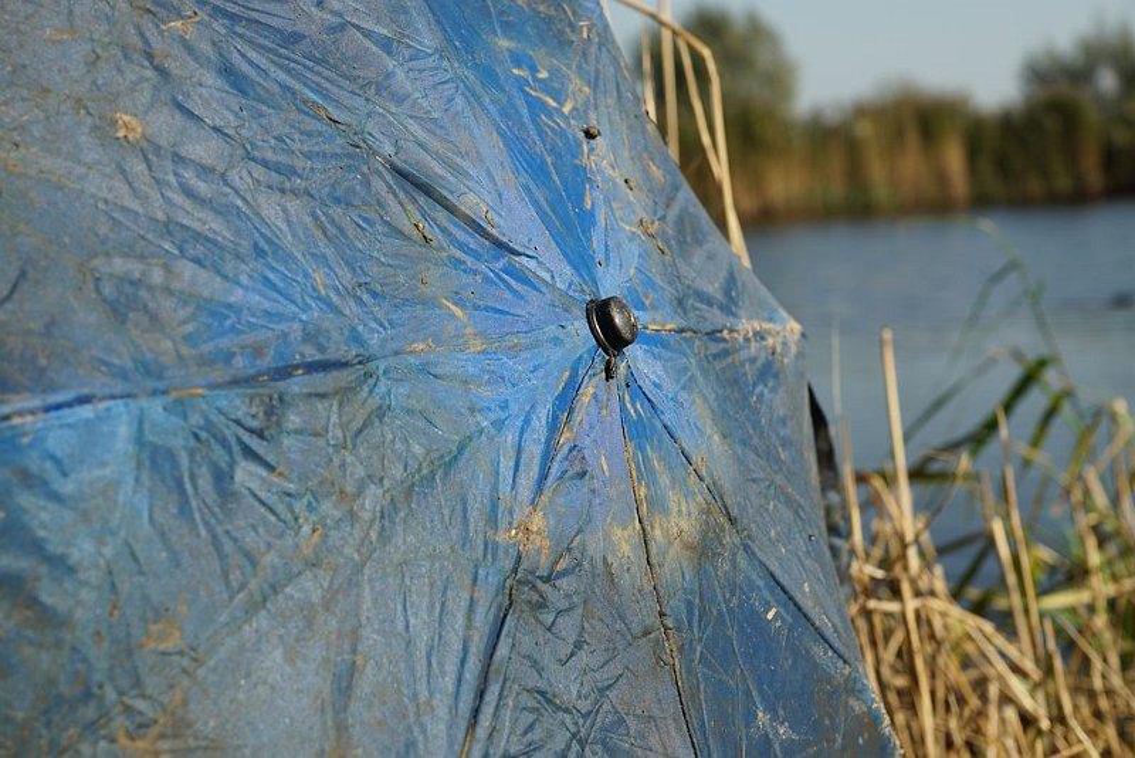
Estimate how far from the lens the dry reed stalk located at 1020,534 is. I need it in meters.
Roughly 3.76 m.
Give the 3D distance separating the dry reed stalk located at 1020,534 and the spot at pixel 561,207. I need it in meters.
That's roughly 1.38 m.
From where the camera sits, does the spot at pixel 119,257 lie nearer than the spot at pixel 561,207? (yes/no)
Yes.
